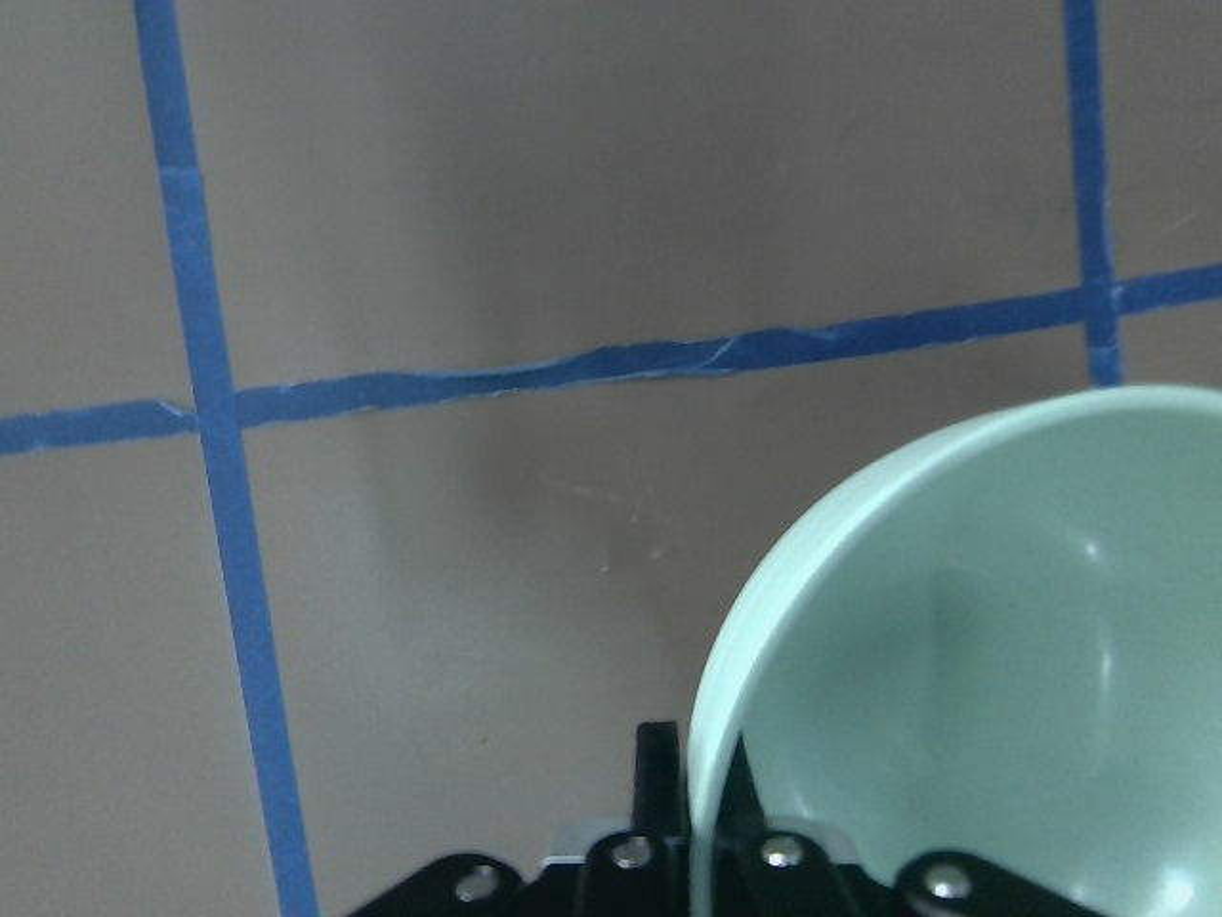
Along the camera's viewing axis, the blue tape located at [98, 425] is 8.8 inches out.
